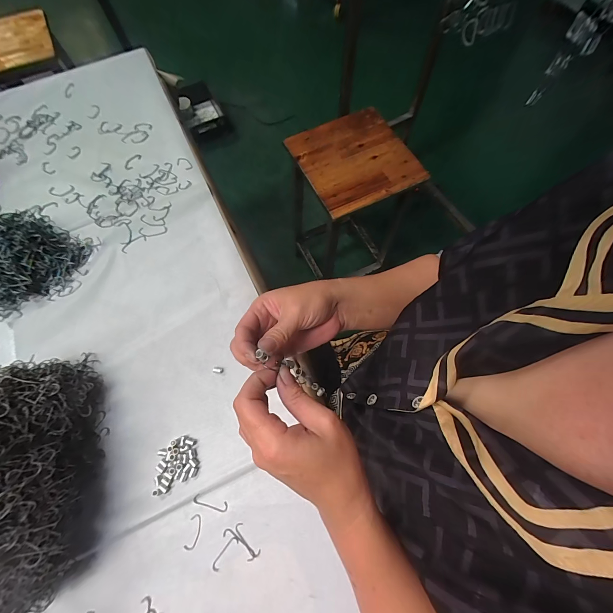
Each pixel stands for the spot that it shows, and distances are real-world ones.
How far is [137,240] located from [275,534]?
19.88 inches

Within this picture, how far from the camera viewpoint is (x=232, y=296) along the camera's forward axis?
0.471 metres

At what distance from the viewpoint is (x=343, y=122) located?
81.8 cm

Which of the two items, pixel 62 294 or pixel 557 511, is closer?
pixel 557 511

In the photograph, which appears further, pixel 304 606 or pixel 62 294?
pixel 62 294

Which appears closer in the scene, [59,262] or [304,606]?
[304,606]

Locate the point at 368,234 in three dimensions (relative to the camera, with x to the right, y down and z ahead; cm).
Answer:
(28.3, -32.9, 131.9)

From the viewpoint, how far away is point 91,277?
0.491 m

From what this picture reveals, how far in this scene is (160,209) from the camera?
1.732 ft

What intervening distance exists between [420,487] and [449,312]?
0.152 m

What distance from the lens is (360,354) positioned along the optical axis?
0.518 metres

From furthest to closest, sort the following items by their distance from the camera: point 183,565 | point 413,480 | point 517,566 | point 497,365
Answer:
point 183,565
point 413,480
point 497,365
point 517,566

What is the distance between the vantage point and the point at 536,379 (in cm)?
19.9

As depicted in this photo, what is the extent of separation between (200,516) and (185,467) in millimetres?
61

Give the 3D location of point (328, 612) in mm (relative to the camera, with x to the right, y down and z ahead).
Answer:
(25, 353, 331)

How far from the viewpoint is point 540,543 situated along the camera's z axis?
0.486 feet

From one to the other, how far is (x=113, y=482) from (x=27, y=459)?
0.106 m

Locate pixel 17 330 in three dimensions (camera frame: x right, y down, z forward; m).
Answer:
(-0.465, 0.038, 0.462)

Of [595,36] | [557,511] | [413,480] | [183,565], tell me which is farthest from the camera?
[595,36]

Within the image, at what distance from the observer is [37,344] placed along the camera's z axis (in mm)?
448

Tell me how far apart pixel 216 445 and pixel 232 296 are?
0.726ft

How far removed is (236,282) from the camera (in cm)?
47.8

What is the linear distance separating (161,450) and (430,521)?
0.344 meters
